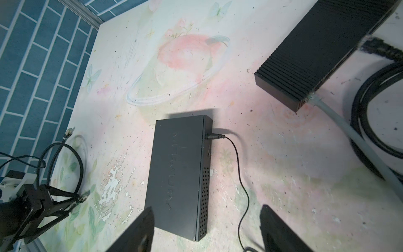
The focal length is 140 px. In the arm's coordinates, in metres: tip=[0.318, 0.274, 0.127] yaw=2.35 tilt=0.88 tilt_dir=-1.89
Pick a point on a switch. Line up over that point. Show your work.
Switch: pixel (178, 174)
Where the gripper would land: (244, 194)
Offset right in the picture ≈ -0.090 m
Offset up in the picture ≈ 0.026 m
Picture right, in the arm's axes = (cos(yaw), sin(yaw)) = (cos(2.35), sin(2.35)) = (-0.703, 0.711)
Picture up, in the arm's axes = (-sin(yaw), cos(yaw)) = (-0.711, -0.703)
Move = offset right × picture right + offset up × picture up = -0.090 × (-0.703, 0.711) + 0.026 × (-0.711, -0.703) = (0.045, -0.082) m
Target = tip + move = (0.318, 0.274) + (0.045, -0.082) = (0.363, 0.192) m
Length of the move = √(0.045² + (-0.082)²) = 0.094 m
Lined up to begin with (within 0.02 m)? 0.094 ≥ 0.02, so no
